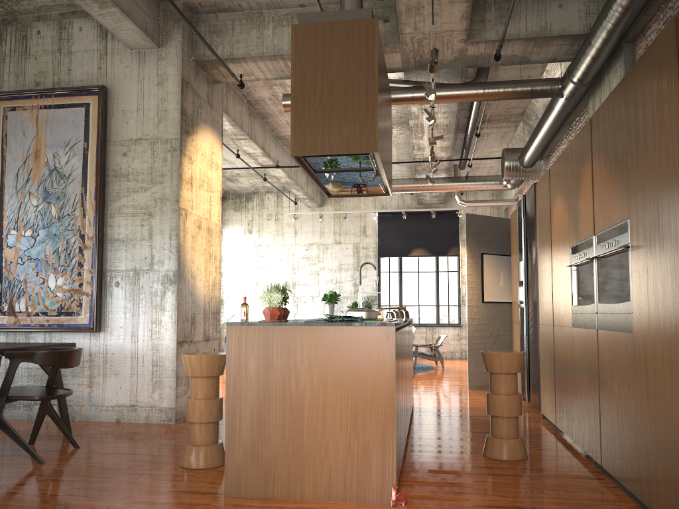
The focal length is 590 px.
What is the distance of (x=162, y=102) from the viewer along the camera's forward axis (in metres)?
7.40

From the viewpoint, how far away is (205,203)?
320 inches

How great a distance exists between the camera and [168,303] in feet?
23.6

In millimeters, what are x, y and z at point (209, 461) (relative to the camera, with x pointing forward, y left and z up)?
(5038, 1111, -1614)

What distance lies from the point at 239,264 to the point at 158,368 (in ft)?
38.4

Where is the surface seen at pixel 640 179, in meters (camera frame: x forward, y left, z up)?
(3.86, -1.98, 0.61)

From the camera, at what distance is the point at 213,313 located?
27.5 feet

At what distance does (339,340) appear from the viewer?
421cm

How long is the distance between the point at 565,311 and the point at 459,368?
330 inches

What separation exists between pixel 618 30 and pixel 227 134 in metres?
7.05

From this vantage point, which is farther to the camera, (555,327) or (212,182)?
(212,182)

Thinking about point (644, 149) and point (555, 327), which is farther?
point (555, 327)

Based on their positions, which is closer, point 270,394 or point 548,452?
point 270,394

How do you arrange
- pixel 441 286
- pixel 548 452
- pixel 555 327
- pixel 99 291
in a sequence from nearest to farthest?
pixel 548 452 → pixel 555 327 → pixel 99 291 → pixel 441 286

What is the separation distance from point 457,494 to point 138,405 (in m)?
4.39

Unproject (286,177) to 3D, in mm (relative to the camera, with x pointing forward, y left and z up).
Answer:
(14367, 1305, 2352)

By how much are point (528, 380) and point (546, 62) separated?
14.2ft

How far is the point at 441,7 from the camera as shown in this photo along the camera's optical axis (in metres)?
6.42

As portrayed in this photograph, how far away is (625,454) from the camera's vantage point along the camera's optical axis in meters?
4.22

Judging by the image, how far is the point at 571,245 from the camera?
227 inches

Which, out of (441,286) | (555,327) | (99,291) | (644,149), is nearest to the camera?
(644,149)

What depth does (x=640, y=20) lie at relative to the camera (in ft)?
19.9

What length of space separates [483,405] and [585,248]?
3844mm
